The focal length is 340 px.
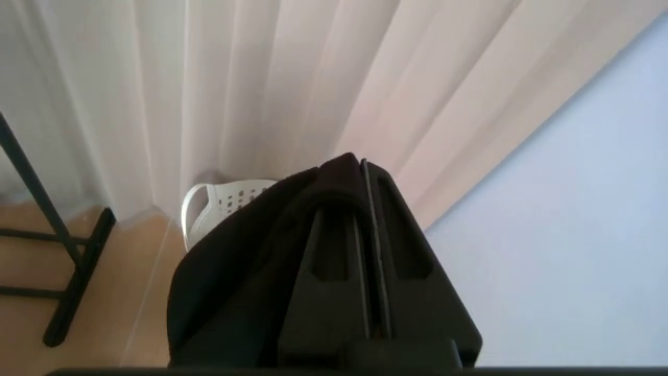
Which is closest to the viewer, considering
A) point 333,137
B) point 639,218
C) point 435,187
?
point 639,218

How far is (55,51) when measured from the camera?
611 millimetres

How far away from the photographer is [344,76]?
68.4cm

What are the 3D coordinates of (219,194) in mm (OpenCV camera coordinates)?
(-305, 17, 924)

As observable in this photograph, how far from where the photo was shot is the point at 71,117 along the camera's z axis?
0.730 m

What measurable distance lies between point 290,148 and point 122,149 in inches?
17.39

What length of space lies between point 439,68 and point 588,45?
24.9 centimetres

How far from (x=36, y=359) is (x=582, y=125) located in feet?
4.501

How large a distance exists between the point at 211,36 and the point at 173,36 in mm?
64

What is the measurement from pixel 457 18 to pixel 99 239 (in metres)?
1.133

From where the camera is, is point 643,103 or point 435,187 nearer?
point 643,103

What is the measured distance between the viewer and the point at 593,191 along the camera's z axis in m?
0.633

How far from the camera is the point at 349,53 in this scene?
64.3 centimetres

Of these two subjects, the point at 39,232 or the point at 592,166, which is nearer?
the point at 592,166

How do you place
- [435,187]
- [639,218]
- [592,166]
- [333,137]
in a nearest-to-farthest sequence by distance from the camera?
[639,218] → [592,166] → [333,137] → [435,187]

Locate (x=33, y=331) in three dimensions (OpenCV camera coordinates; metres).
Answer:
(-0.778, 0.373, 0.876)

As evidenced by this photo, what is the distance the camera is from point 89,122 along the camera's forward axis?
0.756m

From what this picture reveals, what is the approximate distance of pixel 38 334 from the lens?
874 millimetres

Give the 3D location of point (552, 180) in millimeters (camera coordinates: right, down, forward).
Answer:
(469, -18, 717)

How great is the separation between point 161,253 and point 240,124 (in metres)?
0.572

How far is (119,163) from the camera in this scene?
906 millimetres

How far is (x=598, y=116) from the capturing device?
63.8cm

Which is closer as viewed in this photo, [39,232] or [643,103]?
[643,103]
